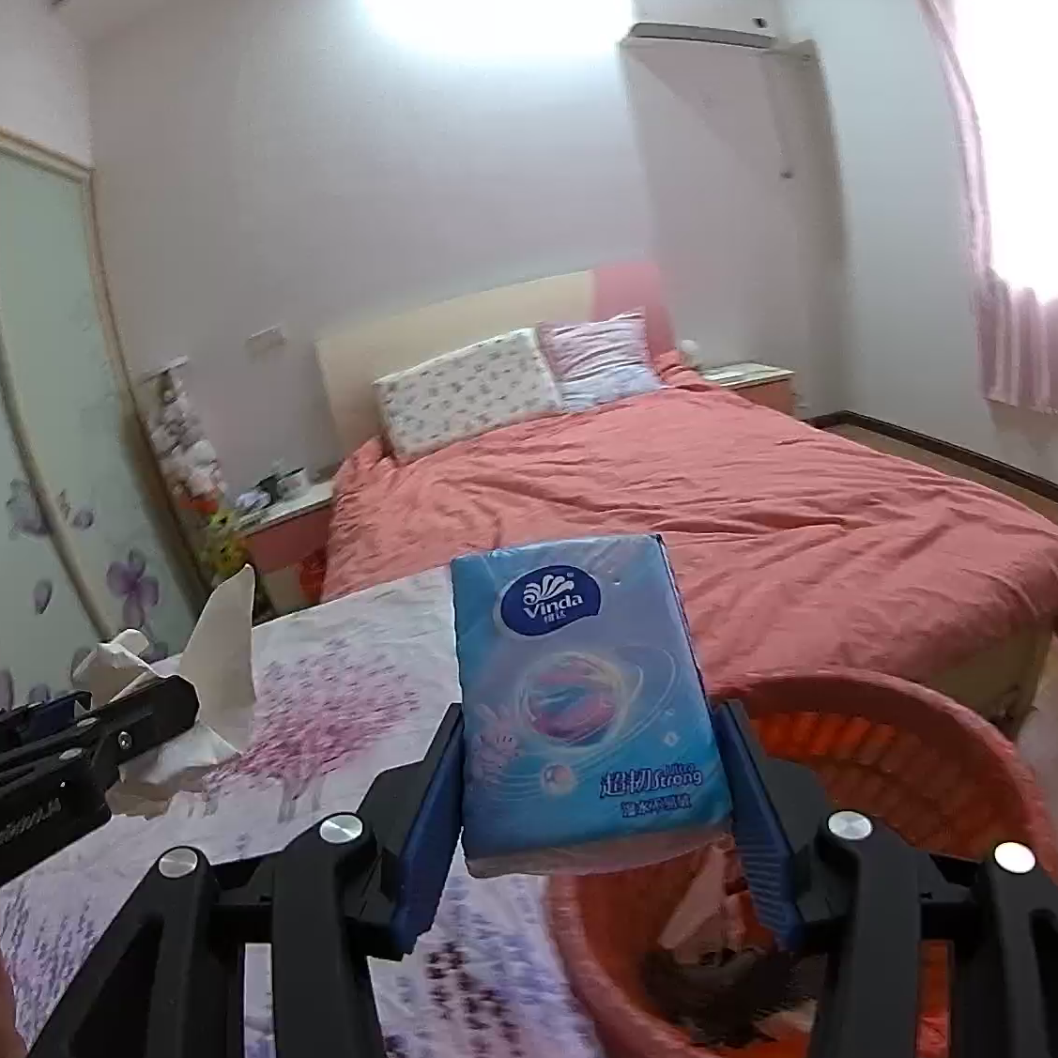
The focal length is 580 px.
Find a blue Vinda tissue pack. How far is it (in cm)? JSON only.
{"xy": [591, 759], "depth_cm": 10.1}
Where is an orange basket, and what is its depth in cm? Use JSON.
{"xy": [889, 746], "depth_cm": 33.9}
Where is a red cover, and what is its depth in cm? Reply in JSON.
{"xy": [821, 556], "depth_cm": 93.3}
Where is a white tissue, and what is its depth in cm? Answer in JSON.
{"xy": [216, 657], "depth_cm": 15.0}
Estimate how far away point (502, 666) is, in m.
0.113
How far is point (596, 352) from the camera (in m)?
2.208
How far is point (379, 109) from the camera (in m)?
1.673
